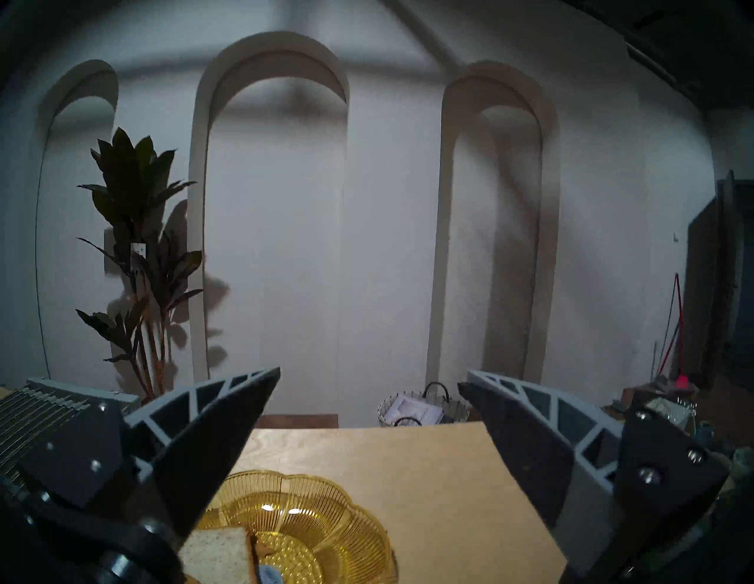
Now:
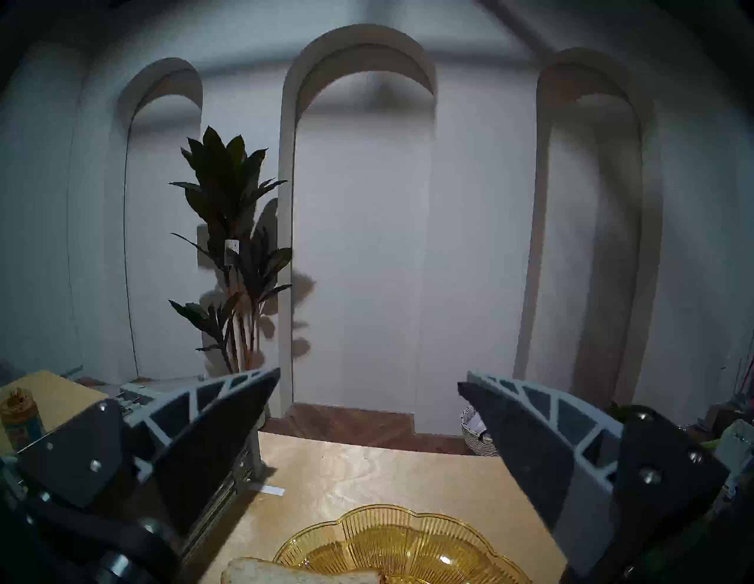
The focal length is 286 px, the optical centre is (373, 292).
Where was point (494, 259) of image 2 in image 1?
[402, 260]
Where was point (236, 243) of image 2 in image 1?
[142, 246]
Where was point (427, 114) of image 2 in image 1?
[340, 121]
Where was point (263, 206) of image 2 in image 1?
[172, 208]
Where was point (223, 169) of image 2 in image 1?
[130, 169]
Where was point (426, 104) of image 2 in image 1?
[339, 111]
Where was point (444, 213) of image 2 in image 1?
[356, 217]
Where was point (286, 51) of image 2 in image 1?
[202, 55]
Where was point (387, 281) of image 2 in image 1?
[303, 284]
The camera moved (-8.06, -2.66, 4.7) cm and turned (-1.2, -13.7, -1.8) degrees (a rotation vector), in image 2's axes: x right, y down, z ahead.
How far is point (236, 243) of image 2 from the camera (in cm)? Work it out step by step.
Same point in image 1: (142, 246)
Lens distortion: too large to triangulate
Depth ≈ 136.5 cm
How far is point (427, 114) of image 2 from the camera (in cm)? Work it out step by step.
Same point in image 1: (340, 121)
Lens distortion: too large to triangulate
Depth ≈ 148.9 cm
